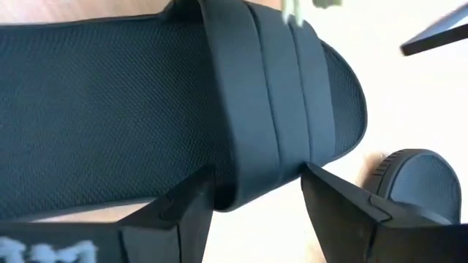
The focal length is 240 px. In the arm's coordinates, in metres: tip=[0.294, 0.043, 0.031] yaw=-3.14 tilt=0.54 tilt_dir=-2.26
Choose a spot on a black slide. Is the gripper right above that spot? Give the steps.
Black slide: pixel (413, 179)
Going straight down, the gripper lands at: (257, 172)
Offset right in the image ≈ 0.146 m
Offset up in the image ≈ -0.013 m
Image right, in the arm's axes = (cos(yaw), sin(yaw)) = (cos(-3.14), sin(-3.14)) = (-1.000, -0.002)
Image up, in the arm's axes = (-sin(yaw), cos(yaw)) = (0.002, -1.000)
Move = offset right × image right + offset up × image up = 0.146 × (-1.000, -0.002) + (-0.013) × (0.002, -1.000) = (-0.146, 0.013) m
Goal = tip + move = (0.294, 0.043) + (-0.146, 0.013) = (0.148, 0.056) m
Distance to move = √((-0.146)² + 0.013²) = 0.147 m
Lined up (within 0.02 m)? 0.147 ≥ 0.02, so no
